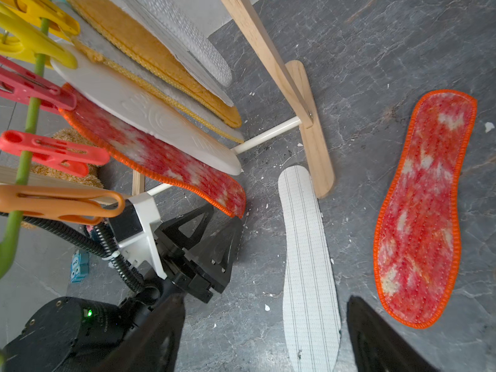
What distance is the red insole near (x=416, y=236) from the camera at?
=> Approx. 22.6 cm
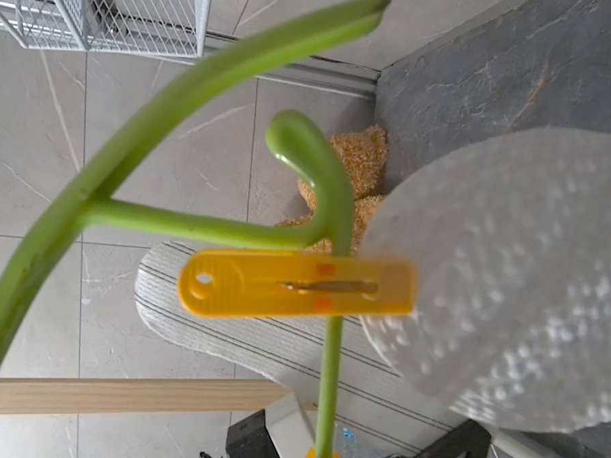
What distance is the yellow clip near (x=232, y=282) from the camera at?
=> Approx. 9.4 cm
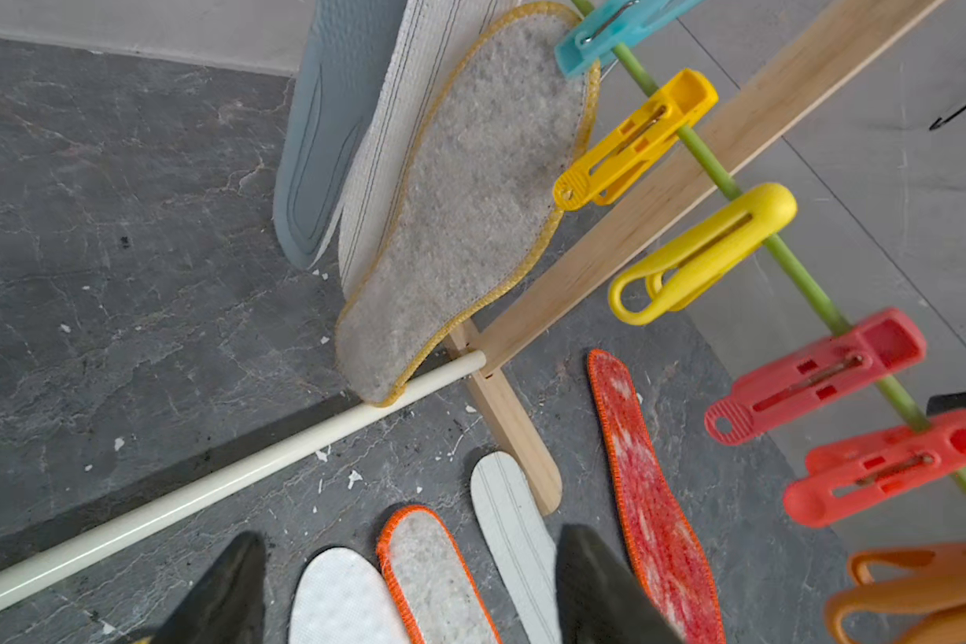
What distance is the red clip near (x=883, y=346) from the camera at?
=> Approx. 13.9 cm
